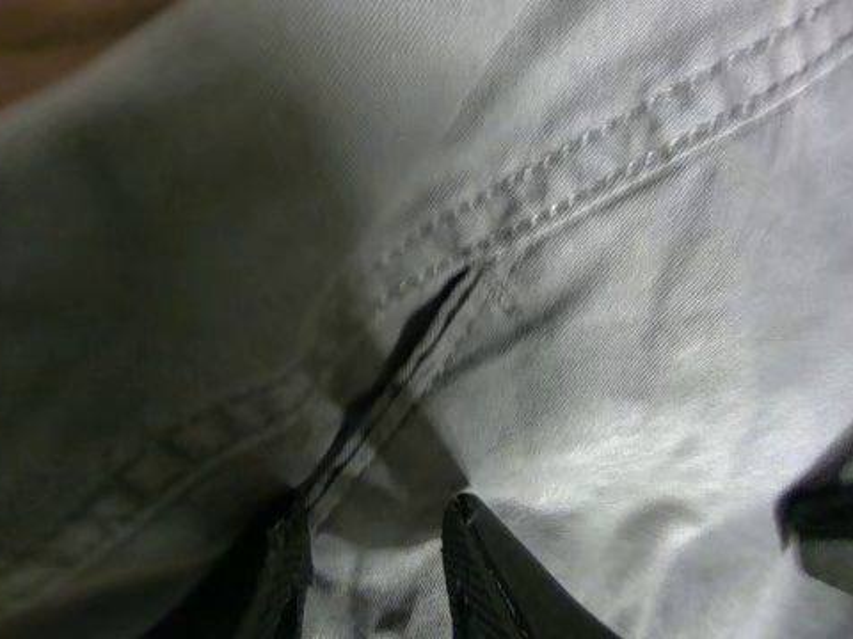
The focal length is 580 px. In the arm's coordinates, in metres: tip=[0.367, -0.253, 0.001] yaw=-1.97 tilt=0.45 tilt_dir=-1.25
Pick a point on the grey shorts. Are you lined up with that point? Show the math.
Grey shorts: at (638, 267)
Where the gripper would land: (357, 507)
Error right in the picture ≈ 0.055 m
Error up in the picture ≈ 0.042 m
Picture right, in the arm's axes = (cos(yaw), sin(yaw)) = (cos(-1.97), sin(-1.97)) = (-0.389, -0.921)
Picture up, in the arm's axes = (-sin(yaw), cos(yaw)) = (0.921, -0.389)
Move = error right · picture right + error up · picture up = 0.055 · (-0.389, -0.921) + 0.042 · (0.921, -0.389) = (0.017, -0.067) m
New position = tip + move = (0.367, -0.253) + (0.017, -0.067) = (0.384, -0.320) m
Distance to move = √(0.017² + (-0.067)²) = 0.069 m
Lined up (within 0.02 m)? 0.069 ≥ 0.02, so no
